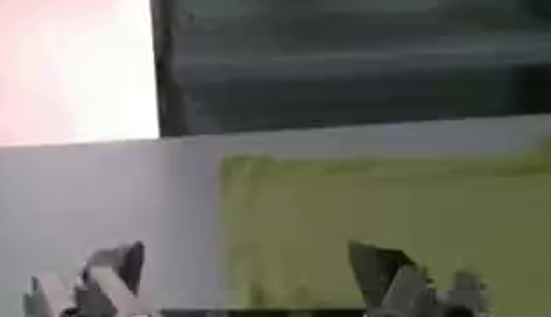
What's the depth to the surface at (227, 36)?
about 125 cm
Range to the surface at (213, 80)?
about 109 cm
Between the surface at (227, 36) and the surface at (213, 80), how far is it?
about 20 cm
